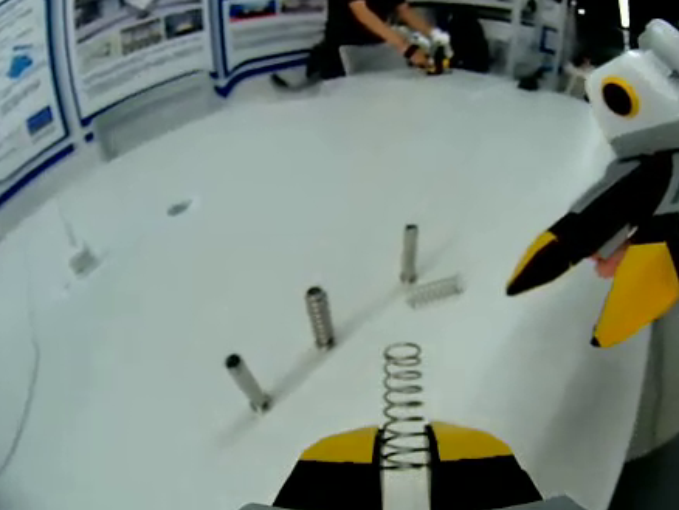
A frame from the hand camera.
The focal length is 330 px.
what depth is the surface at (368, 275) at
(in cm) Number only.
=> 31.2
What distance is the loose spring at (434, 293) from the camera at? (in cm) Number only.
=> 27.7
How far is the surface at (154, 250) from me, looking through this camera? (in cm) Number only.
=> 38.3
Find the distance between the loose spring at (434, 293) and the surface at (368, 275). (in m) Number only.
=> 0.067
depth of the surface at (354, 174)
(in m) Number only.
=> 0.481
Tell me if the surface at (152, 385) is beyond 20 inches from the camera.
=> No.
